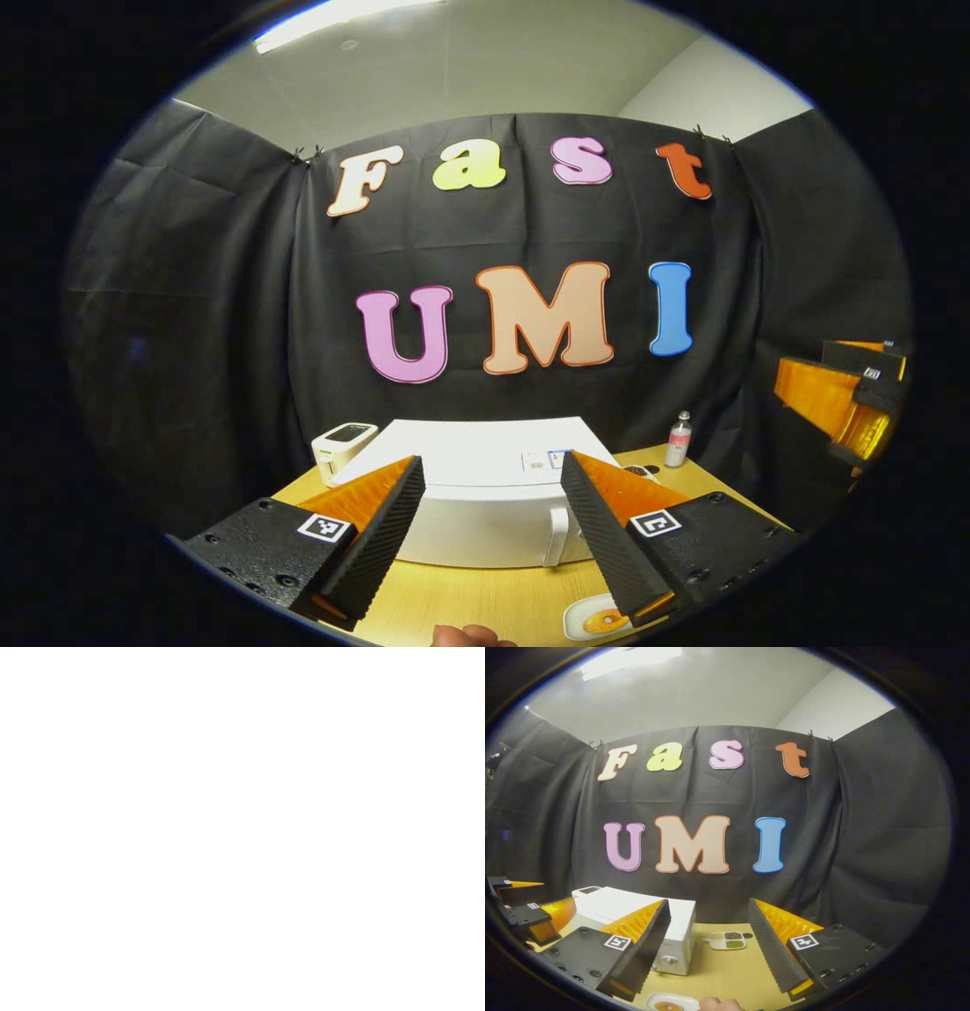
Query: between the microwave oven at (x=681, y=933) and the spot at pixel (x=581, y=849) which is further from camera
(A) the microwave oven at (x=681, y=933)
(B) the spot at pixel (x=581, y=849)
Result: (B)
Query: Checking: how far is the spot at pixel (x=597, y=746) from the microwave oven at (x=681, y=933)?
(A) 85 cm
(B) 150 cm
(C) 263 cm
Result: (B)
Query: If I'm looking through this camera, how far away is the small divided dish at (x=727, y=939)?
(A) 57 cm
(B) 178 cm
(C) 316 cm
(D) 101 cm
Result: (A)
